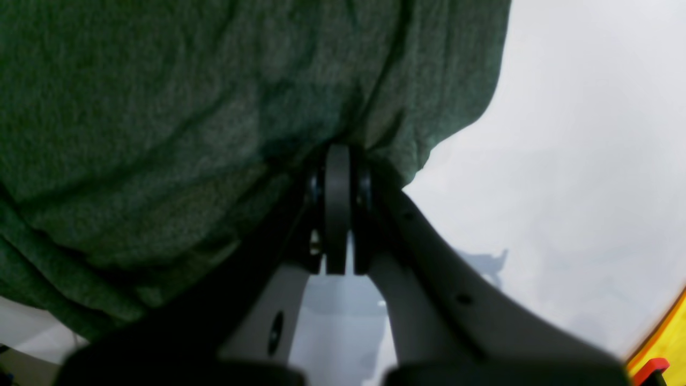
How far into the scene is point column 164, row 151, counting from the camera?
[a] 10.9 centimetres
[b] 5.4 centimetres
a
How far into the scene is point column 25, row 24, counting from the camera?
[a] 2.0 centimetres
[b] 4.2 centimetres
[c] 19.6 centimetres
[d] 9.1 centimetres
d
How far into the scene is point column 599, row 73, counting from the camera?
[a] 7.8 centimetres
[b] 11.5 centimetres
b
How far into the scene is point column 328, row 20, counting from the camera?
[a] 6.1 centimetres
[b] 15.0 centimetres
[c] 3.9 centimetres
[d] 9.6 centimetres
d
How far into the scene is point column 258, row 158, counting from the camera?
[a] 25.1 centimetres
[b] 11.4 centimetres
b
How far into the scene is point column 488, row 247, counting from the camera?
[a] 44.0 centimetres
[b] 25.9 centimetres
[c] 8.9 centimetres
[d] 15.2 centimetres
d
